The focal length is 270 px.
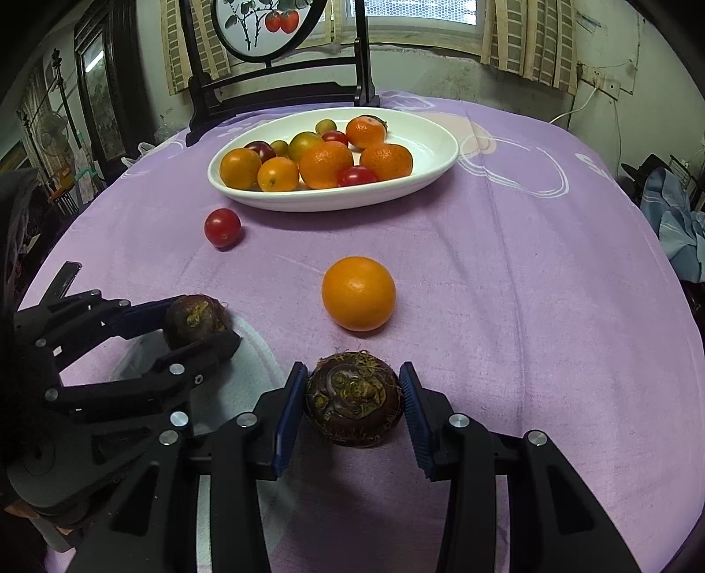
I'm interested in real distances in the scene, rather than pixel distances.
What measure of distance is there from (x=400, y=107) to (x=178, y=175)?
0.369 meters

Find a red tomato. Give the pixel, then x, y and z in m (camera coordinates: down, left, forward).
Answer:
[223,227], at (-0.054, 0.095, 0.177)

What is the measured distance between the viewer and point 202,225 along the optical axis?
0.214m

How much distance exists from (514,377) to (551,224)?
151 millimetres

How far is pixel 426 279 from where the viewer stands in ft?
0.535

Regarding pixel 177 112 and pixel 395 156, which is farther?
pixel 177 112

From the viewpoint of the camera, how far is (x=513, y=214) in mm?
193

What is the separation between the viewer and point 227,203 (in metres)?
0.231

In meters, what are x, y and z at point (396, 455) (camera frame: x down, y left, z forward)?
(0.069, -0.019, 0.106)

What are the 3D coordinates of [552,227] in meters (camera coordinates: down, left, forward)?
(-0.063, -0.171, 0.182)

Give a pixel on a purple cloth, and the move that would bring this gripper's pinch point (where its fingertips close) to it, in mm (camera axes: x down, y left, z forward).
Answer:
[506, 287], offset (-45, -97, 26)

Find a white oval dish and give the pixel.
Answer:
(435, 132)

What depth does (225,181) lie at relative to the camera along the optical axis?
19.6 centimetres

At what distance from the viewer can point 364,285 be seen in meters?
0.124

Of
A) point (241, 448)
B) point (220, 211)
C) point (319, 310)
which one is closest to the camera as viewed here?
point (241, 448)

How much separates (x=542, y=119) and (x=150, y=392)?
121.2 cm

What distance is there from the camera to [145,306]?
12.6cm

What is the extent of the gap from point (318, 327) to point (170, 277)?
13.3 cm

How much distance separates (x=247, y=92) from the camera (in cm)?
87.7

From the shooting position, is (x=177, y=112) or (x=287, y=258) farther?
(x=177, y=112)

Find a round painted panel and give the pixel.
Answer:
[264,26]
